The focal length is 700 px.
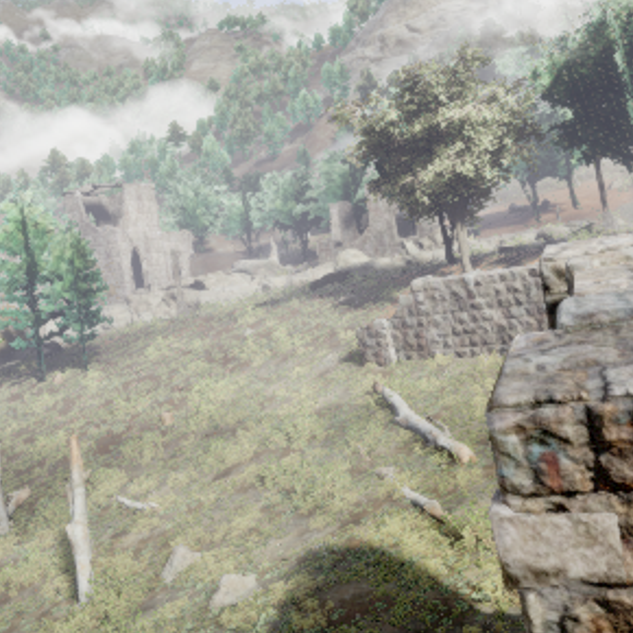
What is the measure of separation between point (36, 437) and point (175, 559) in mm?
13682

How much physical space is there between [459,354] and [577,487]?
2272cm

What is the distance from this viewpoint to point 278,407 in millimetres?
25524

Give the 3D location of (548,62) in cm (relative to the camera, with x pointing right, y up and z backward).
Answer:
(1095, 1207, -3202)

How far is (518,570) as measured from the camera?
269 centimetres

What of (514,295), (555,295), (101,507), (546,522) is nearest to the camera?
(546,522)

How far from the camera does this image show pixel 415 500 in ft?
52.7

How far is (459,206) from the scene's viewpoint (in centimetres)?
3248

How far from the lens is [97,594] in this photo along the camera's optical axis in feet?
55.6

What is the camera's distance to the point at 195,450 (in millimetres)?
22607

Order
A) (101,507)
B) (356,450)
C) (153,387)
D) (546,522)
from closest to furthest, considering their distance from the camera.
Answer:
(546,522), (356,450), (101,507), (153,387)

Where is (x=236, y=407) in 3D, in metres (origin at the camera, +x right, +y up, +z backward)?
(-3.00, -3.26, -26.53)

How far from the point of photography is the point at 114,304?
61978mm

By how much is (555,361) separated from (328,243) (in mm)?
55401

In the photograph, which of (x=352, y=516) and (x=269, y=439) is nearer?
(x=352, y=516)

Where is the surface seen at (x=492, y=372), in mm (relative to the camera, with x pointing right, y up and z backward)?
(5639, -1691, -22918)

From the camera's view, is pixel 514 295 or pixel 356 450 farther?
pixel 514 295

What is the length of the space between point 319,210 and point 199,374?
4474 cm

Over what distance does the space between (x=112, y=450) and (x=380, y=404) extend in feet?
33.7

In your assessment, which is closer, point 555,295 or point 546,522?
point 546,522

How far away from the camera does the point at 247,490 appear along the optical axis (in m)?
20.0

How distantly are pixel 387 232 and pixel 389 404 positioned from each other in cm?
3648

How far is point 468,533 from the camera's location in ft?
44.9
